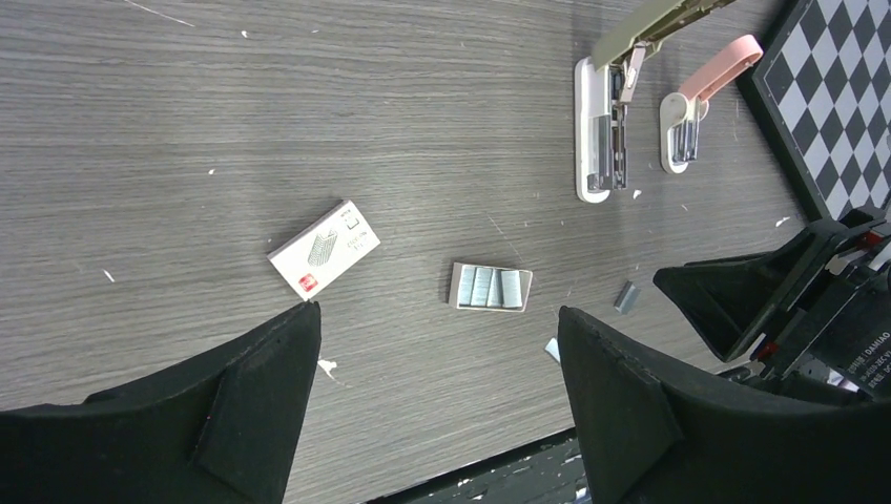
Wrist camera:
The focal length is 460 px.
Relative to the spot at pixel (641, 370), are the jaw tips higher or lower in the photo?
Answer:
higher
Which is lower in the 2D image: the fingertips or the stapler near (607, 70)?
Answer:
the fingertips
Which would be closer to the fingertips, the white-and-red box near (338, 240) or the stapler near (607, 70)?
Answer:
white-and-red box
